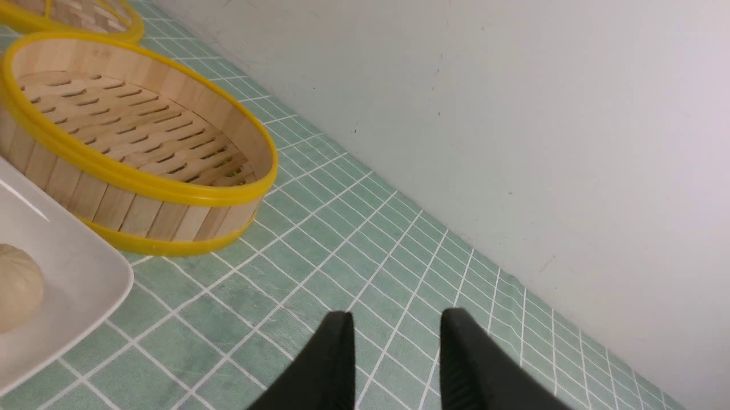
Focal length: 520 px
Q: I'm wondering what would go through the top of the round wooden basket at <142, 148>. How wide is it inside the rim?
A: ~21.4 cm
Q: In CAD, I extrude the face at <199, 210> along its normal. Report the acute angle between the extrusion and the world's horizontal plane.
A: ~2 degrees
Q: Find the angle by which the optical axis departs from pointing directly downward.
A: ~66 degrees
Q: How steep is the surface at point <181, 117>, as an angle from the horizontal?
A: ~2 degrees
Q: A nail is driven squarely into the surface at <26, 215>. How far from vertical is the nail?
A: ~29 degrees
